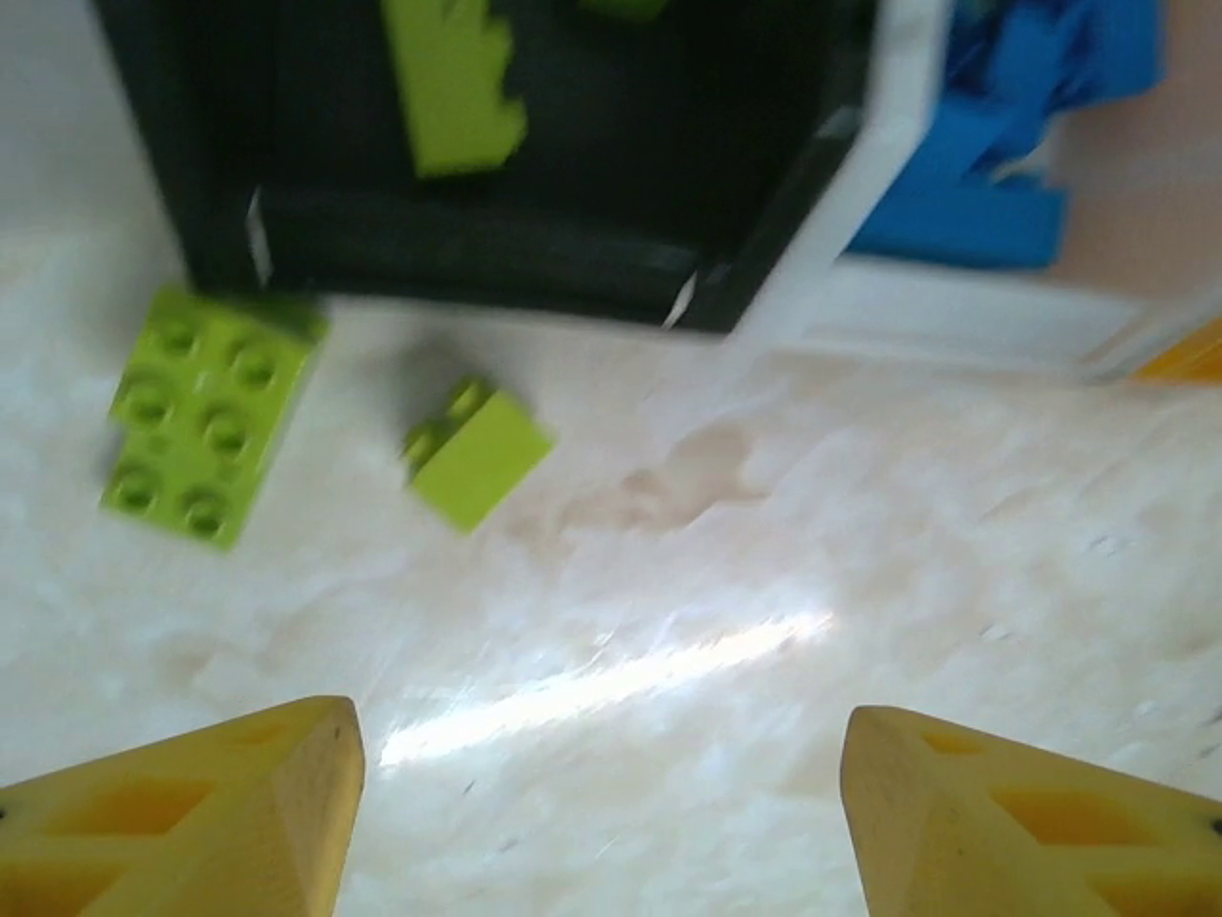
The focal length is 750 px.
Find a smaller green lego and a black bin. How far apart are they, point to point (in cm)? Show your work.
Smaller green lego: pixel (480, 449), depth ≈ 17.4 cm
Black bin: pixel (480, 258), depth ≈ 15.7 cm
Gap across the image ≈ 4.0 cm
Depth gap = 17.4 - 15.7 = 1.7 cm
Distance = sqrt(gap across the image^2 + depth gap^2) = sqrt(4.0^2 + 1.7^2) = 4.3 cm
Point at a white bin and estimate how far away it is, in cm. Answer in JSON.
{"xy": [955, 308], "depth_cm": 18.4}
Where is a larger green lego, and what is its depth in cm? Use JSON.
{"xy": [201, 409], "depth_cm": 15.7}
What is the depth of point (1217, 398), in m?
0.262
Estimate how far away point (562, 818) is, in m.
0.235
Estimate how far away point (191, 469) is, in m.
0.177
